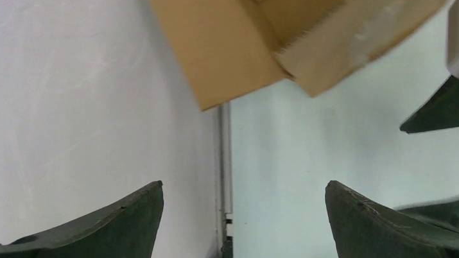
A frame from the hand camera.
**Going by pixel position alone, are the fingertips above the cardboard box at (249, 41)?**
No.

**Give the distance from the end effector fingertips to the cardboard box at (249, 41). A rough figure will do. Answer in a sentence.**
The distance separating the cardboard box at (249, 41) from the fingertips is 208 mm.

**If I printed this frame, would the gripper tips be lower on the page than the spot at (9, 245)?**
No.

